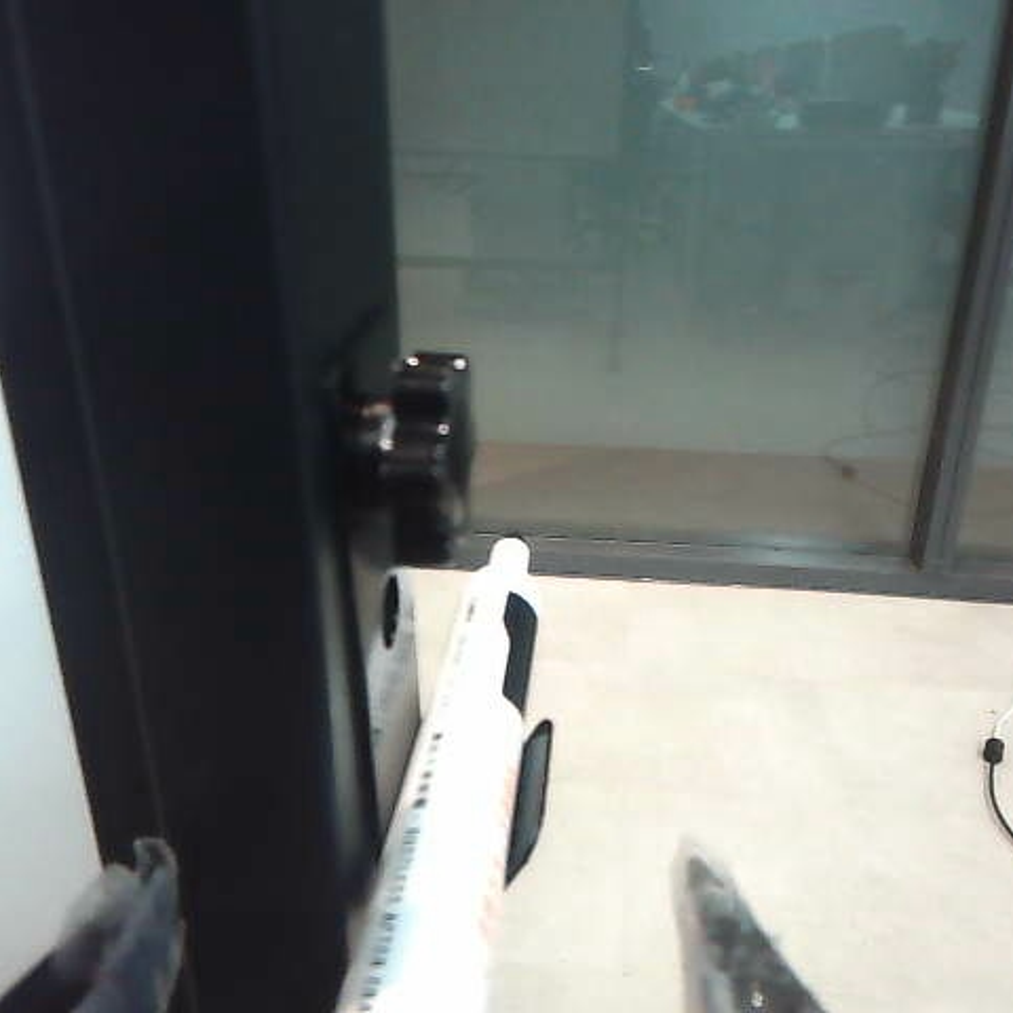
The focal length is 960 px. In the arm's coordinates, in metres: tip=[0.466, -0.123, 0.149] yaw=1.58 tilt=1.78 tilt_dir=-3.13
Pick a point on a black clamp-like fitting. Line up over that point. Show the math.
Black clamp-like fitting: at (408, 448)
Going straight down, the gripper lands at: (426, 952)
Gap right in the picture ≈ -0.003 m
Gap up in the picture ≈ 0.012 m
Picture right, in the arm's axes = (cos(yaw), sin(yaw)) = (cos(1.58), sin(1.58)) = (-0.009, 1.000)
Picture up, in the arm's axes = (-sin(yaw), cos(yaw)) = (-1.000, -0.009)
Move = gap right × picture right + gap up × picture up = -0.003 × (-0.009, 1.000) + 0.012 × (-1.000, -0.009) = (-0.012, -0.003) m
Goal = tip + move = (0.466, -0.123) + (-0.012, -0.003) = (0.454, -0.126) m
Distance to move = √((-0.012)² + (-0.003)²) = 0.012 m
Lined up before moving (within 0.02 m)? 0.012 < 0.02, so yes
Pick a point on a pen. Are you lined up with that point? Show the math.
Pen: at (452, 813)
Going straight down, the gripper lands at: (426, 952)
Gap right in the picture ≈ 0.001 m
Gap up in the picture ≈ 0.018 m
Picture right, in the arm's axes = (cos(yaw), sin(yaw)) = (cos(1.58), sin(1.58)) = (-0.009, 1.000)
Picture up, in the arm's axes = (-sin(yaw), cos(yaw)) = (-1.000, -0.009)
Move = gap right × picture right + gap up × picture up = 0.001 × (-0.009, 1.000) + 0.018 × (-1.000, -0.009) = (-0.018, 0.001) m
Goal = tip + move = (0.466, -0.123) + (-0.018, 0.001) = (0.448, -0.122) m
Distance to move = √((-0.018)² + 0.001²) = 0.018 m
Lined up (within 0.02 m)? 0.018 < 0.02, so yes
